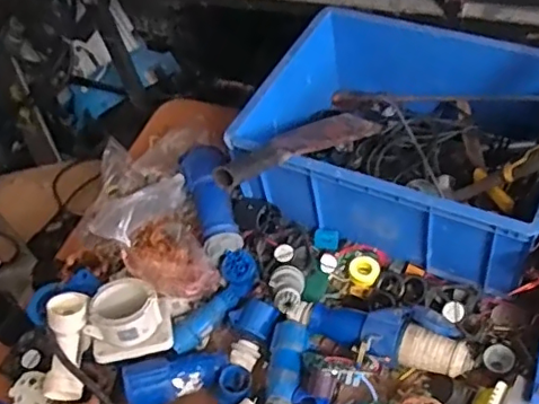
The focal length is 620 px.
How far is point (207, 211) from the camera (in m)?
0.982
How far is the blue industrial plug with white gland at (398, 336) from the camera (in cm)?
88.2
